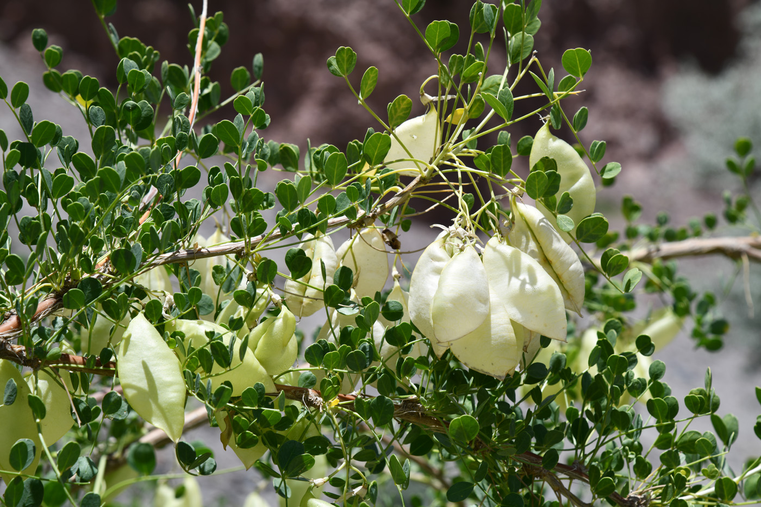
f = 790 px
Sanity check: how long is the cream colored pod at column 151, row 377 really?
A. 97 millimetres
B. 52 millimetres
B
How much jaw opening does the cream colored pod at column 151, row 377 require? A rough figure will do.
24 millimetres
